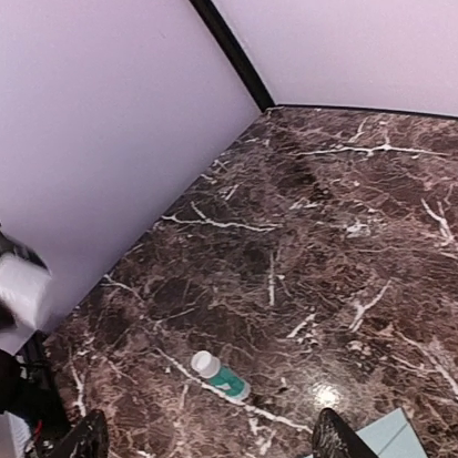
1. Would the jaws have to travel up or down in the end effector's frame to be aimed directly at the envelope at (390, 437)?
Down
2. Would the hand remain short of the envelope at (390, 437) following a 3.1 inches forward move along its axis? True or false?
True
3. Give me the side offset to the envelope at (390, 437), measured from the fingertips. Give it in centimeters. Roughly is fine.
16 centimeters to the right
